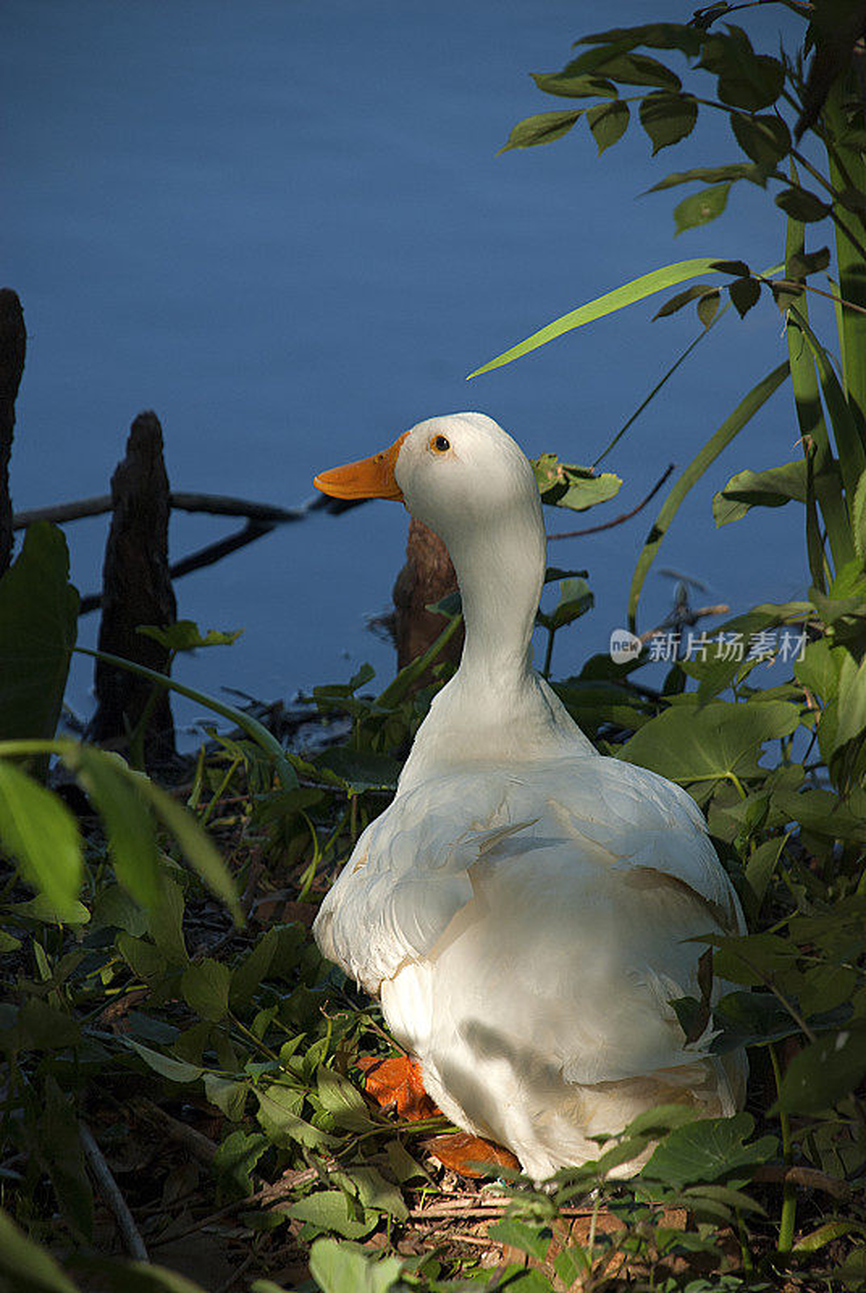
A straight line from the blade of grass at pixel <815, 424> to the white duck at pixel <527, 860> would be 44.9cm long.
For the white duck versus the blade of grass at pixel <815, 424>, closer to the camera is the white duck.
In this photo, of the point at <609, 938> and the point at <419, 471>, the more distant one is the point at <419, 471>.
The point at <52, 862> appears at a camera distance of 49.7cm.
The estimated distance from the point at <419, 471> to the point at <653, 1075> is 44.9cm.
